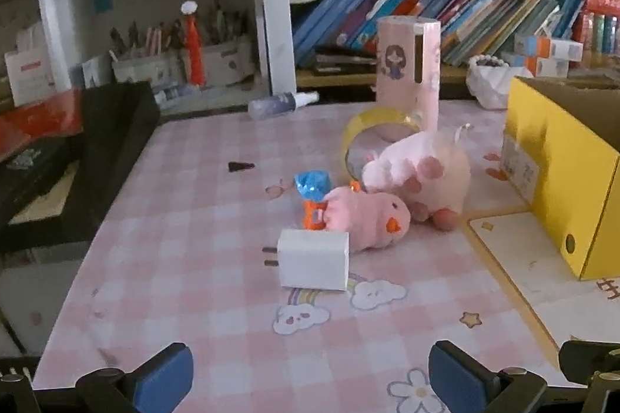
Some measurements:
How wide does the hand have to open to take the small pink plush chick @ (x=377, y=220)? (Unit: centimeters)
4.8 cm
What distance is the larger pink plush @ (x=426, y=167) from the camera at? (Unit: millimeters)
358 mm
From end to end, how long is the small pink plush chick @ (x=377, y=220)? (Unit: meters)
0.073 m
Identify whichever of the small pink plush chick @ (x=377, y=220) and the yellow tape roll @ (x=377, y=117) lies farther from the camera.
the yellow tape roll
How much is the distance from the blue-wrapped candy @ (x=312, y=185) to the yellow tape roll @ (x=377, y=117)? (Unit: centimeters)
10.3 cm
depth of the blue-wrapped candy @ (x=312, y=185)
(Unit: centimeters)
40.6 cm
